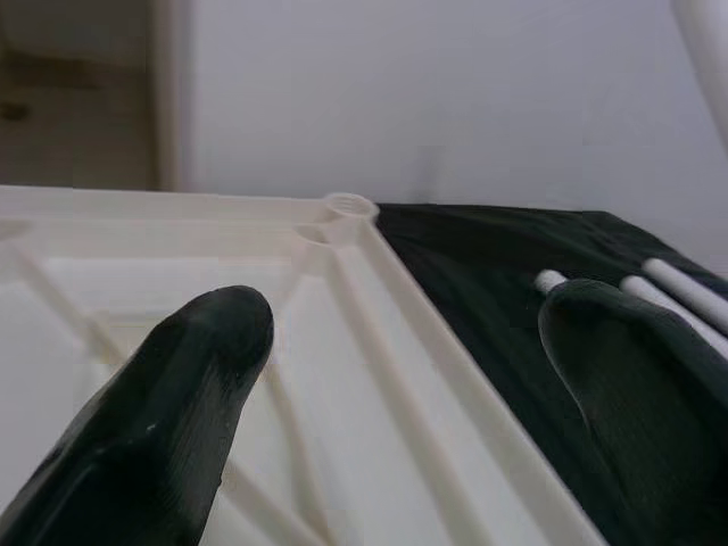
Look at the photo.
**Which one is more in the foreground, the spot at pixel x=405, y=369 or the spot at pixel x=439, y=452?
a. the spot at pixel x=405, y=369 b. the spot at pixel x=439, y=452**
b

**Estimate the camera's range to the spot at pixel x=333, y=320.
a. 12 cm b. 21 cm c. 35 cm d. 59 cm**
c

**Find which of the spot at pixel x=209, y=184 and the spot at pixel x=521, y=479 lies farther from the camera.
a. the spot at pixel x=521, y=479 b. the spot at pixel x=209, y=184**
b

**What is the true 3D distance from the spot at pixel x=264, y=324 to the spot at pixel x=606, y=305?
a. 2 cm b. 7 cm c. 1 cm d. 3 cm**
b

